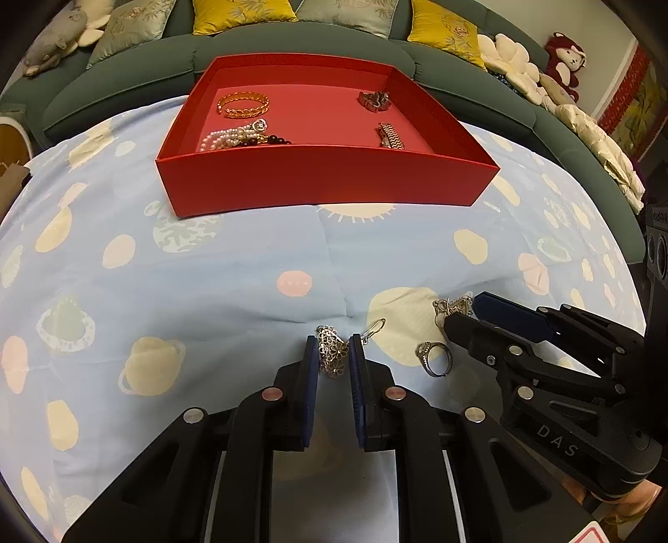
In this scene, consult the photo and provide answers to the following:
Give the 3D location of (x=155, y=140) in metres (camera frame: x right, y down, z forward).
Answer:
(-0.176, -0.137, 0.181)

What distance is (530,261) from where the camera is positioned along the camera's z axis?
191mm

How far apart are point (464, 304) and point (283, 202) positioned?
13.5 cm

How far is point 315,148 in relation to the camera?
0.12 metres

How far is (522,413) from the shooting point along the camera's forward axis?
2.63 inches

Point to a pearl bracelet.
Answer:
(234, 136)

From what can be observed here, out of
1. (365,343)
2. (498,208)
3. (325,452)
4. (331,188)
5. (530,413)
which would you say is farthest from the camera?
(498,208)

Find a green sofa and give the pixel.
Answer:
(292,46)

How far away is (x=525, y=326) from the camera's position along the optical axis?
123 millimetres

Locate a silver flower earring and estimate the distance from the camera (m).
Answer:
(333, 353), 0.124 m

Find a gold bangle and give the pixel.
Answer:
(243, 105)

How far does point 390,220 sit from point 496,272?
0.09 m

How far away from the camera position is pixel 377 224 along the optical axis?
17.0cm

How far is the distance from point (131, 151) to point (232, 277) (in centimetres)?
19.2

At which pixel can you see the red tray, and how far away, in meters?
(326, 180), 0.150 meters

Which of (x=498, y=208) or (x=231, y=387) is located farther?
(x=498, y=208)

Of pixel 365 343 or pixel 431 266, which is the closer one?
pixel 365 343

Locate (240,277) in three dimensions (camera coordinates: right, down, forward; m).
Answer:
(-0.052, -0.001, 0.136)

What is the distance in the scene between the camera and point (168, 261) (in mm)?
132

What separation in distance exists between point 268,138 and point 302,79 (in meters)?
0.16

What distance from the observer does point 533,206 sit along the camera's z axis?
0.799 ft

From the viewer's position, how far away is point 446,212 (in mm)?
193

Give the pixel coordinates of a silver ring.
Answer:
(434, 357)
